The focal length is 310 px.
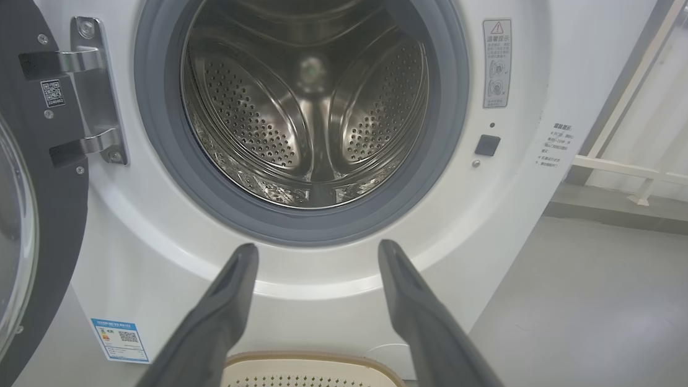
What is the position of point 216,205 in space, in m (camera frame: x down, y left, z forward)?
(0.015, 0.147, 0.348)

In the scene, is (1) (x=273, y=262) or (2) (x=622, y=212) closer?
(1) (x=273, y=262)

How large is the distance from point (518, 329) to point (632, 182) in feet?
3.910

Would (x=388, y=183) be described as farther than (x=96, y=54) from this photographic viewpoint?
Yes

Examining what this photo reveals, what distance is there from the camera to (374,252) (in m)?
0.399

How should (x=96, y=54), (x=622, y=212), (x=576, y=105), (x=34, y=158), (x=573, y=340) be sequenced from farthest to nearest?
(x=622, y=212), (x=573, y=340), (x=576, y=105), (x=96, y=54), (x=34, y=158)

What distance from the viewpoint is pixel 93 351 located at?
481mm

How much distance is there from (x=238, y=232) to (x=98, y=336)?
292 mm

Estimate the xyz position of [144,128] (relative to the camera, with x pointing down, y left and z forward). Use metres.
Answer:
(-0.065, 0.198, 0.294)

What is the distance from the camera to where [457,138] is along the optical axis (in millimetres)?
326

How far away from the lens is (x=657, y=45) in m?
1.070

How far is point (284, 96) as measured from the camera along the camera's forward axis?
1.839ft

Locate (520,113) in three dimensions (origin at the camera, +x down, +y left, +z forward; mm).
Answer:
(-79, -175, 312)

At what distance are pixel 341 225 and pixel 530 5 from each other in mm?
279

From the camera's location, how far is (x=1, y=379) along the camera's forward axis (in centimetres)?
21.2

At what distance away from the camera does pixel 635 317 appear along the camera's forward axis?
80.4 centimetres

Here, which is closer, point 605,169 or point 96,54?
point 96,54

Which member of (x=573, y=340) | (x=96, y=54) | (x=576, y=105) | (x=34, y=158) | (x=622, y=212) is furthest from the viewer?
(x=622, y=212)

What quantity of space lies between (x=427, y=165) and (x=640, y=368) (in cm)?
76.2

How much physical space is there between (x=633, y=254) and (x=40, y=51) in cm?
155.1

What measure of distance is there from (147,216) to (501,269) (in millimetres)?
441

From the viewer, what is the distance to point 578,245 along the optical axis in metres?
1.086

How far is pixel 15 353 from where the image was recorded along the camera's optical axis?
0.220 m
